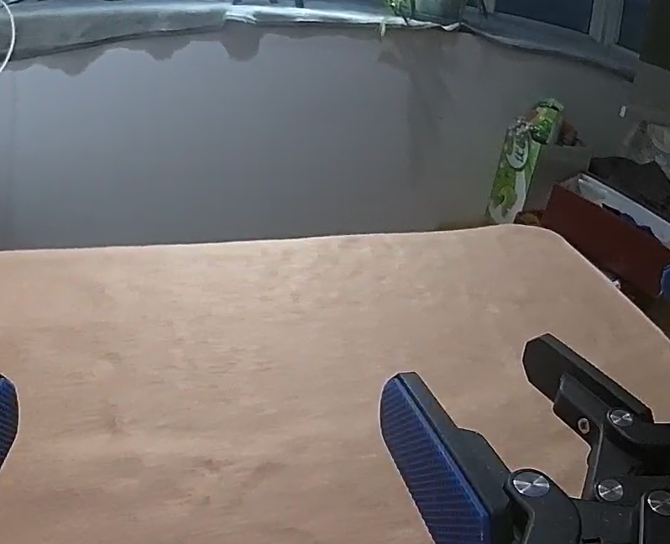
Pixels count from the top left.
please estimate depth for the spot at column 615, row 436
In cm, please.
12.0cm
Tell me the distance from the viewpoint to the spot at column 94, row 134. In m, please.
0.774m
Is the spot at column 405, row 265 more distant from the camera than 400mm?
yes
